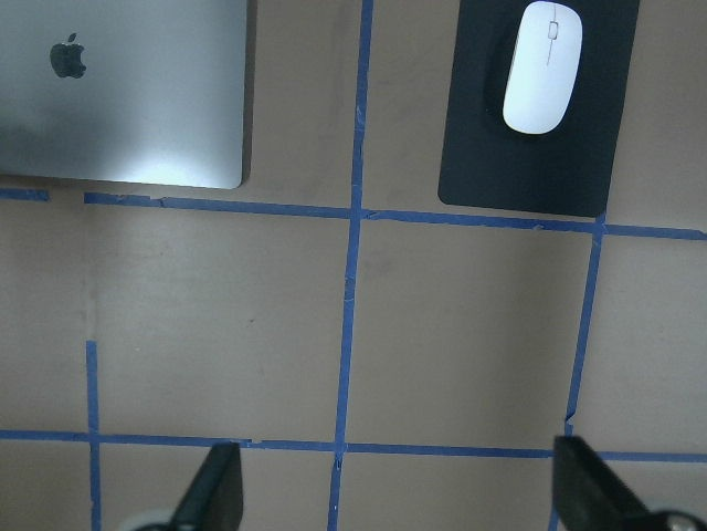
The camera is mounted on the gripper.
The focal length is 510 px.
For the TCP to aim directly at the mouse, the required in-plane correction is one hundred fifty-four millimetres to the right and two hundred twenty-five millimetres up.
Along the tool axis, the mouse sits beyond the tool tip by three hundred three millimetres.
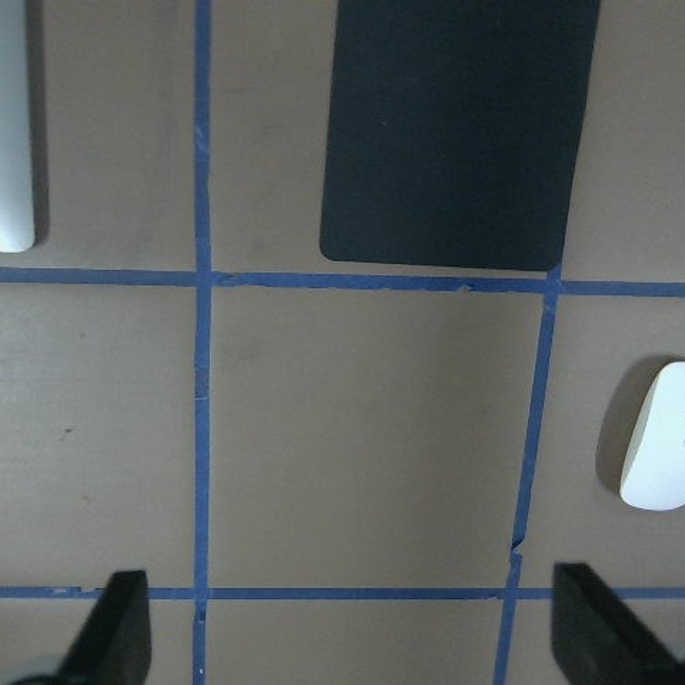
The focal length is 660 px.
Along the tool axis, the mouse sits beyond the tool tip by three hundred five millimetres.
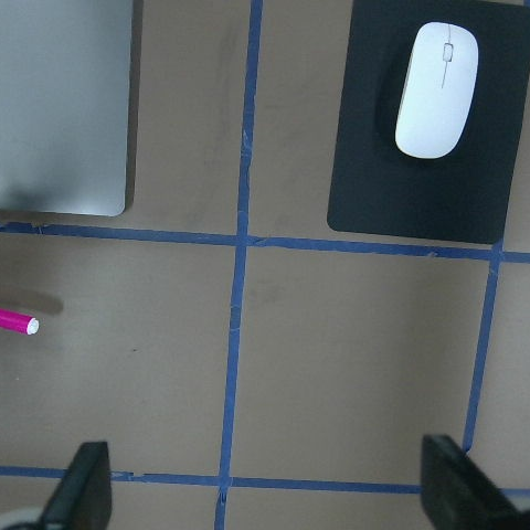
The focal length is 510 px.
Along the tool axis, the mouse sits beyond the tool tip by two hundred eighty-four millimetres.
